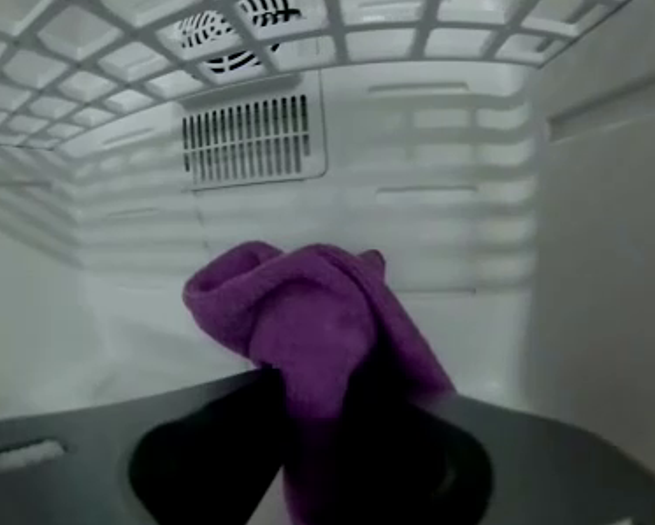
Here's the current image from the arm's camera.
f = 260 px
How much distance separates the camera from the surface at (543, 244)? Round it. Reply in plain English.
Depth: 12cm.

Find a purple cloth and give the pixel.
(304, 315)

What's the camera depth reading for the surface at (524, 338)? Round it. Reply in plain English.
Around 14cm.

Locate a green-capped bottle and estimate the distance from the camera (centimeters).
I don't see the green-capped bottle anywhere in the frame.

